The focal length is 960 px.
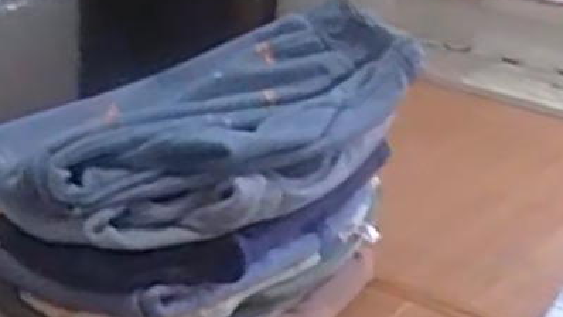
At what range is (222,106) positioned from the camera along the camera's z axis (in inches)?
30.21

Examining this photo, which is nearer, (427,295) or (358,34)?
(358,34)

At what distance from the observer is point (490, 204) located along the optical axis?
3.855 feet

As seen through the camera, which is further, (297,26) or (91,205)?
(297,26)

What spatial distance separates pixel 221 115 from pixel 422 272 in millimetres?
353

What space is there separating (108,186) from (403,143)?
67.3 cm

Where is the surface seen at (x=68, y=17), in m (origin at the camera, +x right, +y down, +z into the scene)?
(-0.366, -0.244, 1.687)

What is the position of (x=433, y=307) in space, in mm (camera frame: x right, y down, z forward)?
(151, 148, 948)

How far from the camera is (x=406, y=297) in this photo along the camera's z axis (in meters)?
0.959

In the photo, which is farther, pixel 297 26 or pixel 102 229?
pixel 297 26

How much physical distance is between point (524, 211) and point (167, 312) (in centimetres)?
58.5

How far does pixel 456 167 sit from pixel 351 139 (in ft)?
1.559

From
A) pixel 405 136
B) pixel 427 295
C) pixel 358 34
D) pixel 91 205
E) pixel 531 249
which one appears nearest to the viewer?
pixel 91 205

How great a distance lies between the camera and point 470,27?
70.40 inches

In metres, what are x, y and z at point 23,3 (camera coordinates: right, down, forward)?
(-0.429, -0.260, 1.638)

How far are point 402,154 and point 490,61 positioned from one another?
58.9cm

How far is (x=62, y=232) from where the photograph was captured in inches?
28.23

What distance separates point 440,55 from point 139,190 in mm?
1166

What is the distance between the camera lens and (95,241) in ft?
2.281

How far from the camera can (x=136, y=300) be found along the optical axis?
0.703 m

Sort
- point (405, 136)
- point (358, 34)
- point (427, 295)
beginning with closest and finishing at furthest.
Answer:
point (358, 34)
point (427, 295)
point (405, 136)

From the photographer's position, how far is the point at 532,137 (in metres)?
1.379

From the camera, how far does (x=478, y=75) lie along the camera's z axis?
1.695 meters
